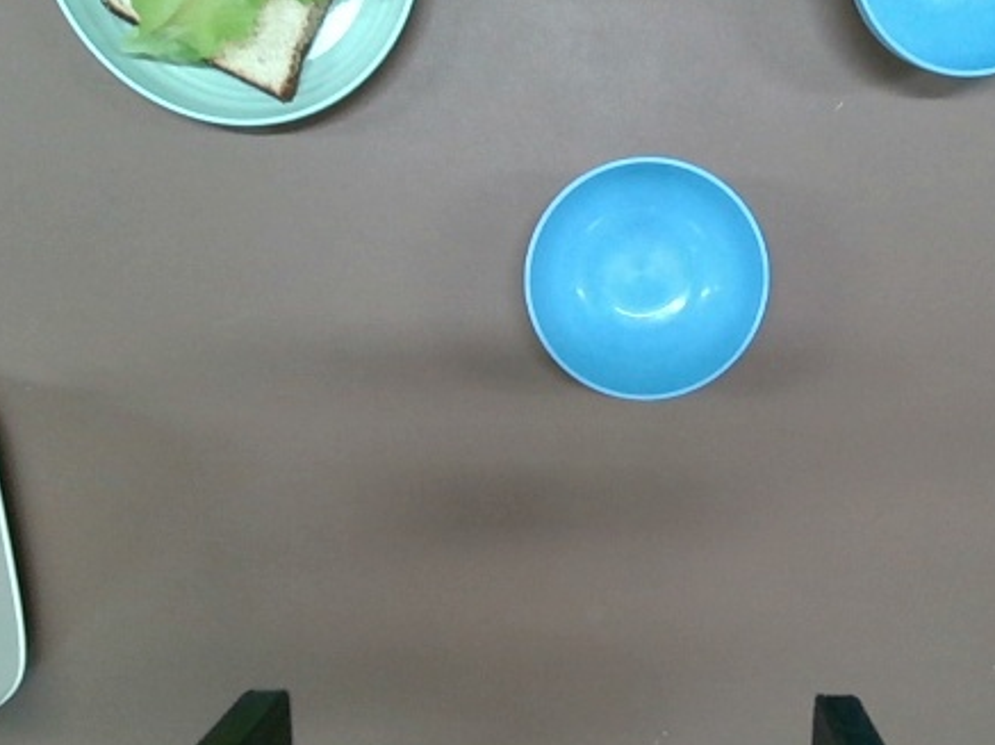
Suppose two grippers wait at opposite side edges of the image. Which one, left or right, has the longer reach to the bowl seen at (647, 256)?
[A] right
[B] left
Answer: B
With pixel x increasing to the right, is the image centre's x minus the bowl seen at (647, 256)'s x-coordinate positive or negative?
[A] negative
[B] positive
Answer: A
